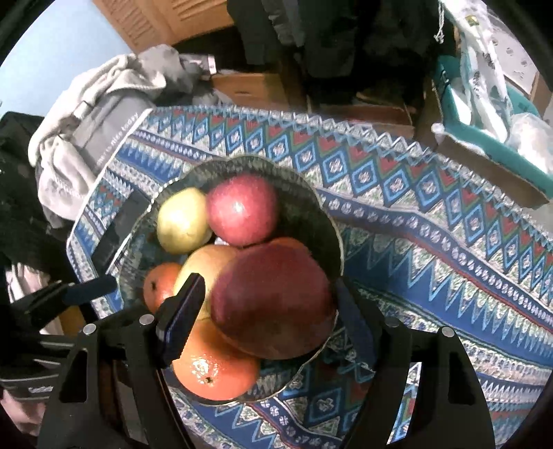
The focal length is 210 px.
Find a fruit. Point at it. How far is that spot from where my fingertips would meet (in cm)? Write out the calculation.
Where the fingertips would meet: at (269, 282), depth ≈ 12.9 cm
Fruit: at (242, 214), depth ≈ 16.6 cm
Forward = object depth - fingertip depth = 16.6 - 12.9 = 3.7 cm
Right of the fingertips ≈ -2.0 cm
Down from the fingertips ≈ -4.4 cm
Straight-line distance = √(forward² + right² + down²) = √(3.7² + (-2.0)² + (-4.4)²) = 6.1 cm
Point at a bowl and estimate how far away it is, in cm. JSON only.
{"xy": [302, 219], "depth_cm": 17.9}
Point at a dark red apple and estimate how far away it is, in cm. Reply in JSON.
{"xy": [273, 306], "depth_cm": 9.8}
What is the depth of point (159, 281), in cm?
18.2
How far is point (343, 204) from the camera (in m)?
0.203
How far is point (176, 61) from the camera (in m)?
0.504
